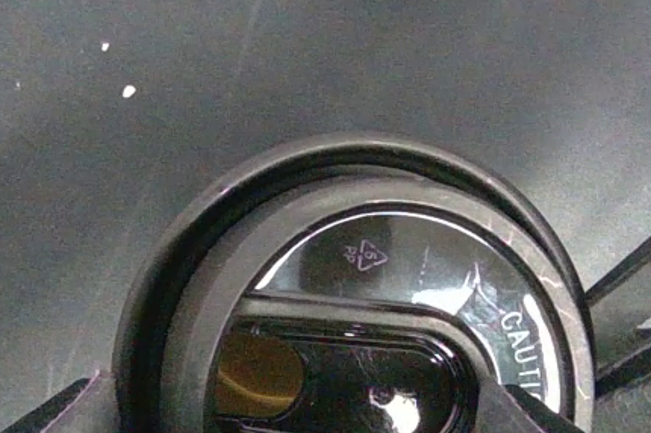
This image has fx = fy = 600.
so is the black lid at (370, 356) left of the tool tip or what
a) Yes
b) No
b
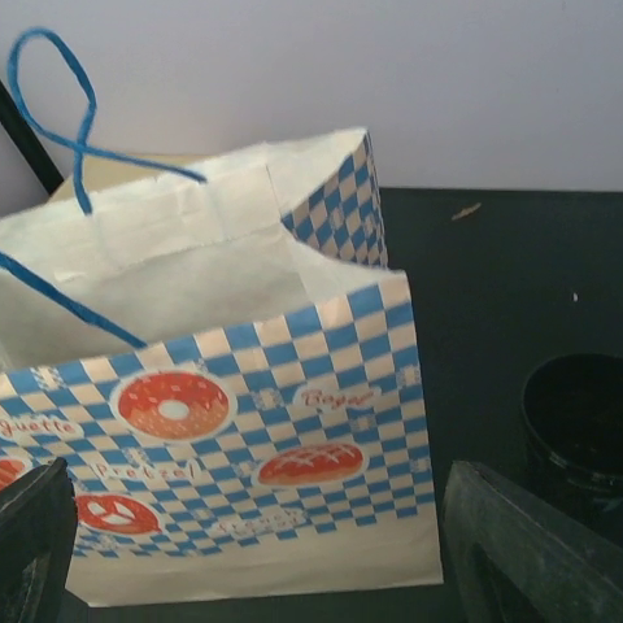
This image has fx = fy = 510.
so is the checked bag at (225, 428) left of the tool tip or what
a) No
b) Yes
b
